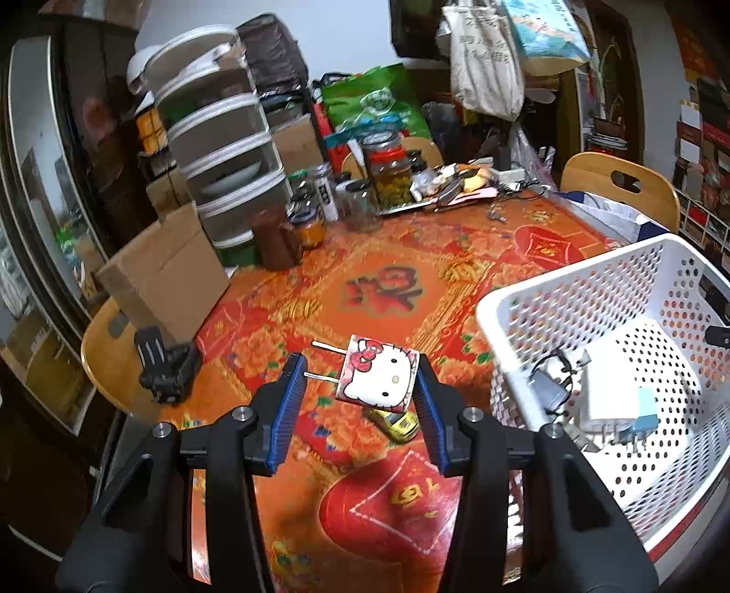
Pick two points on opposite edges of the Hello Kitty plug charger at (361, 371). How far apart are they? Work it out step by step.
Actual span ≈ 2.6 cm
Edge pixels: (353, 403), (370, 338)
Span in the image = √((370 - 353)² + (403 - 338)²) = 67 px
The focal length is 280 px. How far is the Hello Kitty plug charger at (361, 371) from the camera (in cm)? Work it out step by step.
Depth = focal length × actual span / span in the image = 280 × 2.6 / 67 = 10.9 cm
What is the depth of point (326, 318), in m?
0.417
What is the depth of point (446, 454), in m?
0.065
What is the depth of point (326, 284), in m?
0.487
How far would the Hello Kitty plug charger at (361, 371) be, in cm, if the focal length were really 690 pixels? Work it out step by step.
Depth = focal length × actual span / span in the image = 690 × 2.6 / 67 = 26.8 cm
